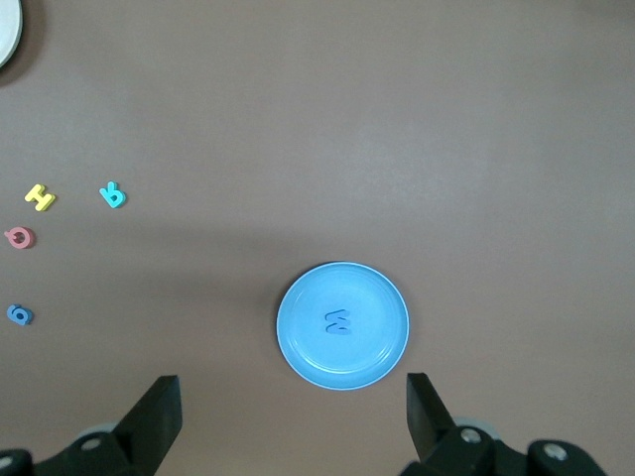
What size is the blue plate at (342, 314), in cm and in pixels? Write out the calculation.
Actual span ~ 19.7 cm
Opposite edges: (297, 280), (388, 372)
Span in pixels = sqrt((388 - 297)**2 + (372 - 280)**2) = 129 px
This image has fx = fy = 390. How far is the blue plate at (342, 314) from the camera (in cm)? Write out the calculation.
Distance = focal length * actual span / span in pixels = 390 * 19.7 / 129 = 59.6 cm
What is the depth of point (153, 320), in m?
0.596
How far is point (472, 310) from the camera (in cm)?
59.3
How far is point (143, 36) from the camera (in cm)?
55.3
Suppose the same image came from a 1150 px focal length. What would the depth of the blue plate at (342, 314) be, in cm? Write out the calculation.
Distance = focal length * actual span / span in pixels = 1150 * 19.7 / 129 = 175.6 cm
